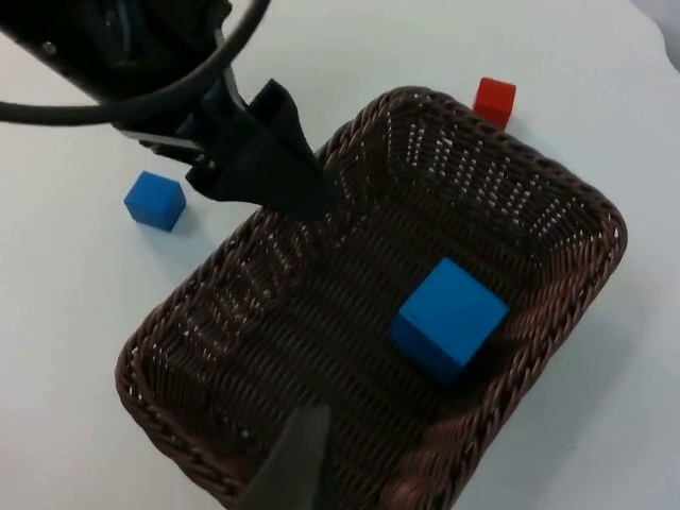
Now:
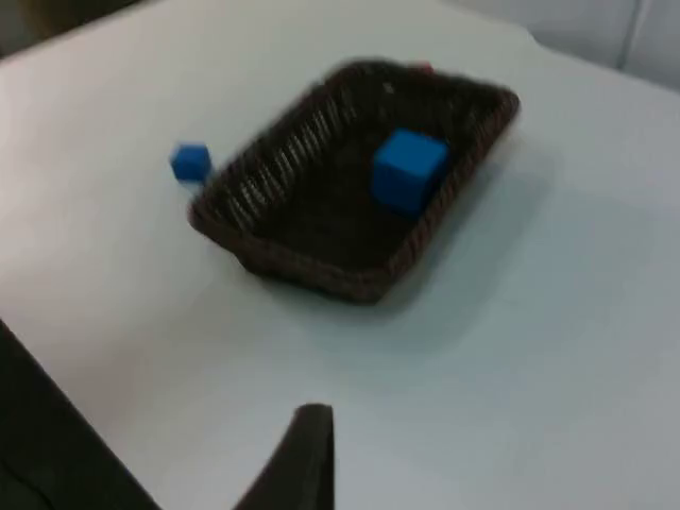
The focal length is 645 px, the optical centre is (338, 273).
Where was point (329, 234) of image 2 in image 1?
[321, 385]
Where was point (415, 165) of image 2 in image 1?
[457, 342]
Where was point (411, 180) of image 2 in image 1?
[446, 359]
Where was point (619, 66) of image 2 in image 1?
out of view
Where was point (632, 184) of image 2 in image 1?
out of view
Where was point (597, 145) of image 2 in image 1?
out of view
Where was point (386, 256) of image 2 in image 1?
[388, 446]
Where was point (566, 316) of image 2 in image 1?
out of view
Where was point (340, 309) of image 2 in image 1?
out of view
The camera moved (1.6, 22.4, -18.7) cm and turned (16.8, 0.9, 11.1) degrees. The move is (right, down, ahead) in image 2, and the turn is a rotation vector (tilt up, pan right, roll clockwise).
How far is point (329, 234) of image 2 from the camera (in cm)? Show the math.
Same point in image 1: (321, 385)
Lens distortion: small
With the camera's turn undone = (321, 385) rotated by (-16.8, -0.9, -11.1) degrees = (352, 598)
Parallax in y = 598 - 234 = 364 px
Pixels from centre = 598 - 273 = 325 px
Depth = (focal length * move down - pixels from centre * move ahead) / parallax = (645 * 22.4 - 325 * (-18.7)) / 364 = (14448 - (-6077.5)) / 364 = 20525.5 / 364 = 56.4 cm
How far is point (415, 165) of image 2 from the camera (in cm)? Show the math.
Same point in image 1: (457, 342)
Lens distortion: small
With the camera's turn undone = (457, 342) rotated by (-16.8, -0.9, -11.1) degrees = (486, 518)
Parallax in y = 518 - 165 = 353 px
Pixels from centre = 518 - 273 = 245 px
Depth = (focal length * move down - pixels from centre * move ahead) / parallax = (645 * 22.4 - 245 * (-18.7)) / 353 = (14448 - (-4581.5)) / 353 = 19029.5 / 353 = 53.9 cm
